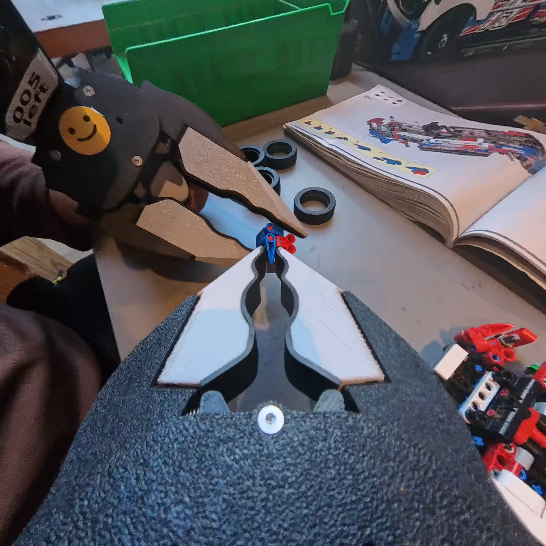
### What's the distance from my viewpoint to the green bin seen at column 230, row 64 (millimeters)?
280 millimeters.

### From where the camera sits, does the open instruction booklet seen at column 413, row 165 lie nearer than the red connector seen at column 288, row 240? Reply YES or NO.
NO.

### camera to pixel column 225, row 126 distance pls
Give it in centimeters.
34.2 centimeters.

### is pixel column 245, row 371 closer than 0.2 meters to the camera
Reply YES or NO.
YES.

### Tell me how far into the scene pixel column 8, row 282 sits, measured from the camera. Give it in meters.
0.653 meters.

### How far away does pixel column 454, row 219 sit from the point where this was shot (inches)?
7.9 inches.

